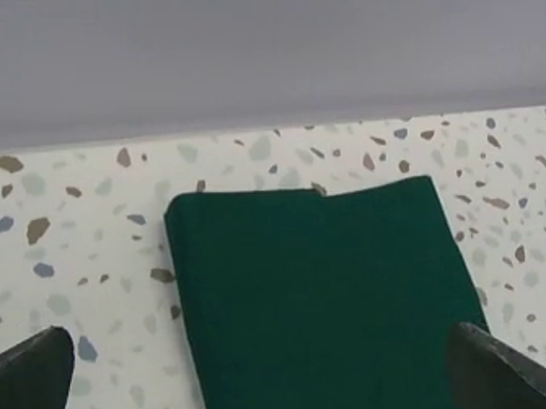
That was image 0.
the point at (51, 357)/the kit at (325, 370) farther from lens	The kit at (325, 370)
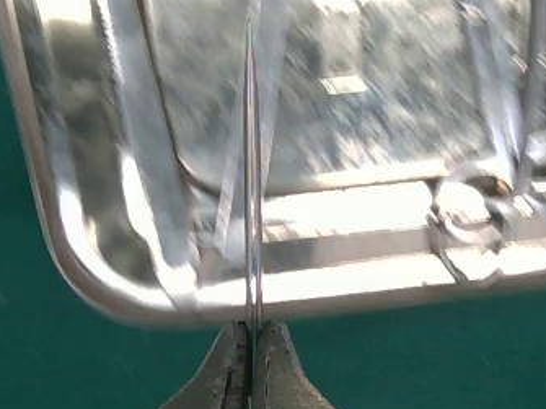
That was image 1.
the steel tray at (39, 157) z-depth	19.2 centimetres
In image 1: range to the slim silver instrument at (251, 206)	20.1 centimetres
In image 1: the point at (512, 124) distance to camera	19.6 centimetres
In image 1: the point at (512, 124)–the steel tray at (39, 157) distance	14.4 centimetres
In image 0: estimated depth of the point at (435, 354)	54.2 centimetres
